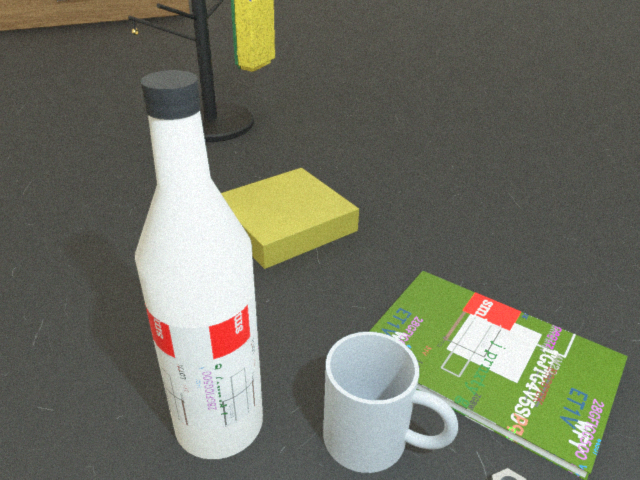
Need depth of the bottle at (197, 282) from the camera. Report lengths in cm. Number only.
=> 32.9
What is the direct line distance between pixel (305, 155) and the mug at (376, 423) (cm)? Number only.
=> 55.9
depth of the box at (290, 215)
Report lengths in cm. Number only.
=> 66.7
